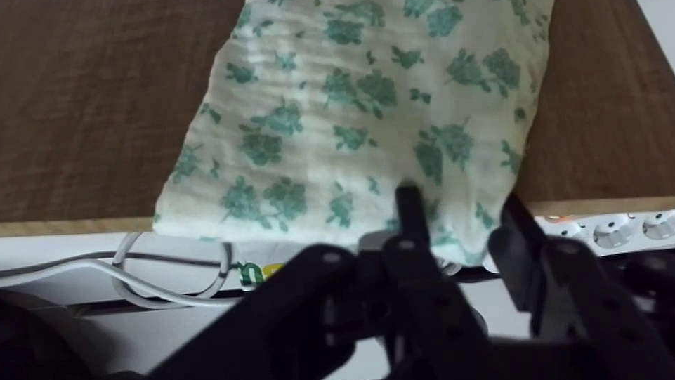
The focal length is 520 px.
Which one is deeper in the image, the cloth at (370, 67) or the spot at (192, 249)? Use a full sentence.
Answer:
Ranking the spot at (192, 249) and the cloth at (370, 67) by depth, the farther comes out as the spot at (192, 249).
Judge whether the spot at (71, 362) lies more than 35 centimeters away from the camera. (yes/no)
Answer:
yes
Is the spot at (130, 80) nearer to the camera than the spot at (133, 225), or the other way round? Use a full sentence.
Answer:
The nearer to the camera, of the spot at (133, 225) and the spot at (130, 80), is the spot at (133, 225).
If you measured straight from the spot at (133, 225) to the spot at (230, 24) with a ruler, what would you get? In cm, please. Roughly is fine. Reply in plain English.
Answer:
Straight-line distance, the spot at (133, 225) to the spot at (230, 24): 10 centimeters.
